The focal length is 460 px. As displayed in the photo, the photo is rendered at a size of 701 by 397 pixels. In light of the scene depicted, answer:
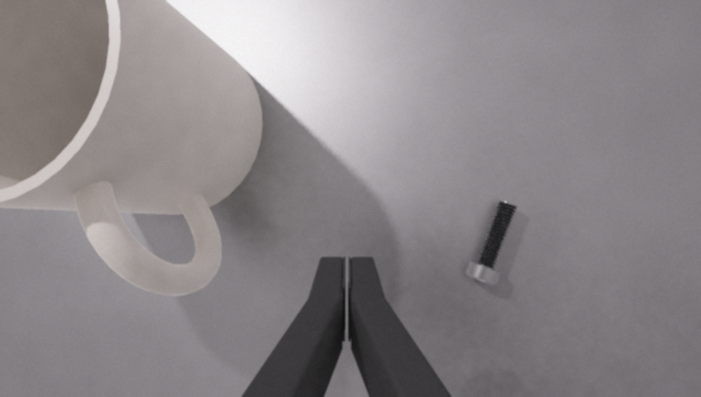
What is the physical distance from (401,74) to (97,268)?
16.7 cm

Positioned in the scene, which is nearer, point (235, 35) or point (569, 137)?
point (569, 137)

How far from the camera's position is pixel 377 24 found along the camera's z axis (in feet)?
0.667

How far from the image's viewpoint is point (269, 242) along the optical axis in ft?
0.676

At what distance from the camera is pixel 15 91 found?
0.174 m

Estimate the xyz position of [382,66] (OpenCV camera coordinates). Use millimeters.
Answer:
(14, -57, 202)

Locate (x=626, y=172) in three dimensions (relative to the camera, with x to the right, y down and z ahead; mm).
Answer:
(109, -10, 183)

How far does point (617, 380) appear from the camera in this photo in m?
0.179

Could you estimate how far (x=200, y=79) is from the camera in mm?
154

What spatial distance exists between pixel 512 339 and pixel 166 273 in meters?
0.134

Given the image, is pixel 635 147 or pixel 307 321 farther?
pixel 635 147

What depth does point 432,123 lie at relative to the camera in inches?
7.75

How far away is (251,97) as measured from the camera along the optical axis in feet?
0.658

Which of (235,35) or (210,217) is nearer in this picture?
(210,217)

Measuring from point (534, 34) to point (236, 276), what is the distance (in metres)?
0.164

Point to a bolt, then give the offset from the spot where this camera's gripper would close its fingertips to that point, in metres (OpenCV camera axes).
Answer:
(493, 245), offset (0.057, -0.006, 0.046)

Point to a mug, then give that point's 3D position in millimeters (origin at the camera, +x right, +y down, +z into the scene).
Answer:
(136, 129), at (-59, -19, 128)

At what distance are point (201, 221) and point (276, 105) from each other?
0.063m

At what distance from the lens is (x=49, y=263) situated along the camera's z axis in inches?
8.84
